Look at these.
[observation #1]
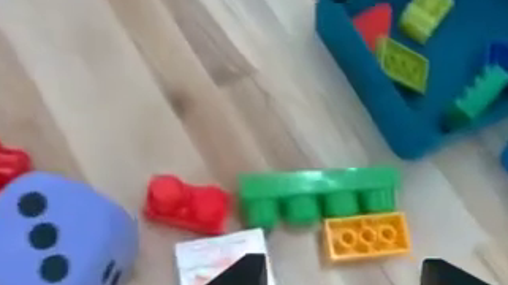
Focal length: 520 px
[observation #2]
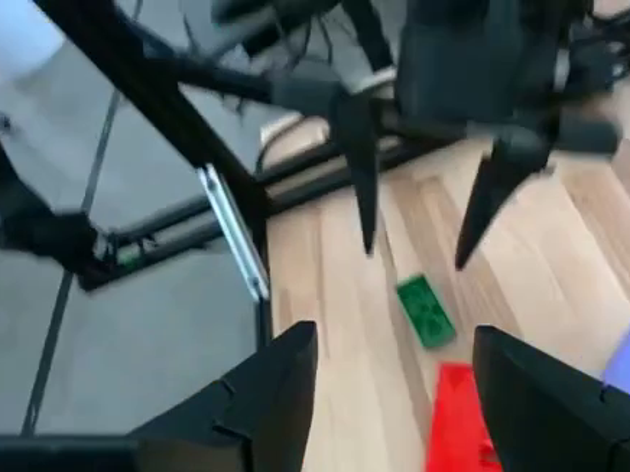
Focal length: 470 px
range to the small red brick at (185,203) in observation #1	37 cm
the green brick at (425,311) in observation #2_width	3 cm
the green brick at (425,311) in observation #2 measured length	7 cm
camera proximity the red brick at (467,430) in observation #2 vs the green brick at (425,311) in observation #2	the red brick
